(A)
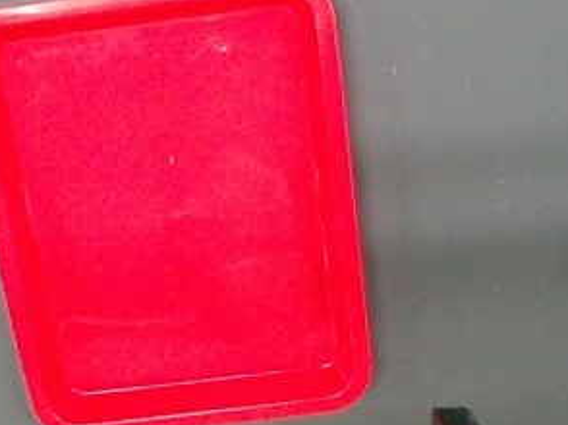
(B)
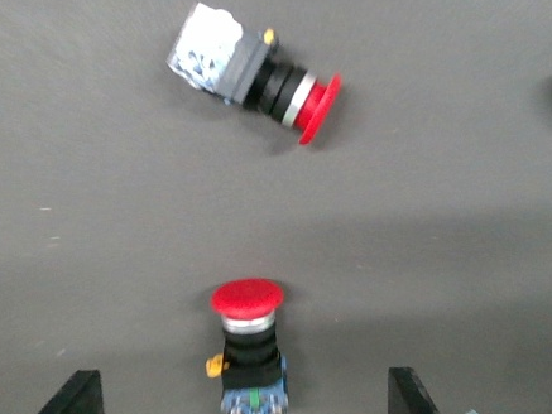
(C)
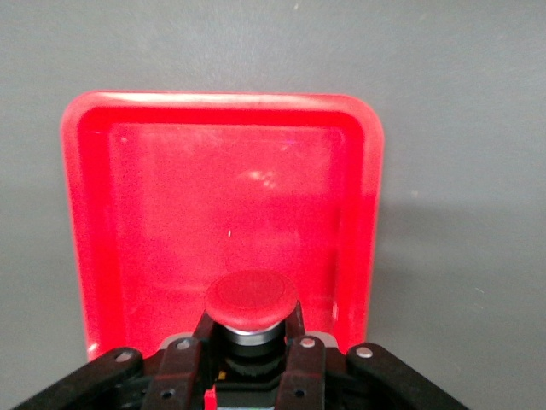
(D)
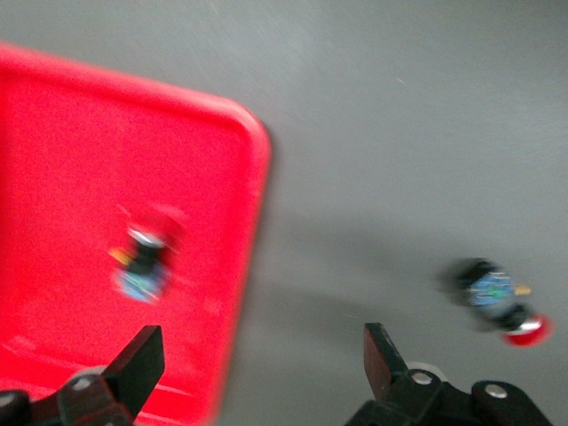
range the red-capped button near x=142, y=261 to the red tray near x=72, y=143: 12.8 centimetres.
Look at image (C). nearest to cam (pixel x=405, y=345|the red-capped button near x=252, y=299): The red-capped button near x=252, y=299.
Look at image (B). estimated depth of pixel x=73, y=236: 27.3 centimetres.
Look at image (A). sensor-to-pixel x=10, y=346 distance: 59.3 centimetres.
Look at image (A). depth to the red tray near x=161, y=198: 55.8 centimetres.
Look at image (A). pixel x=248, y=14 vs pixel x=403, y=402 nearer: Pixel x=248, y=14.
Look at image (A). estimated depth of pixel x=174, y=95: 53.5 centimetres.
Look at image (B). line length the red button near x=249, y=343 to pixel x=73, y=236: 11.5 centimetres.
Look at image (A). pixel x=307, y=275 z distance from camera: 58.0 centimetres.
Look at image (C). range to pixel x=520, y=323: 32.8 centimetres.
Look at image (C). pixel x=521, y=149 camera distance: 28.8 centimetres.
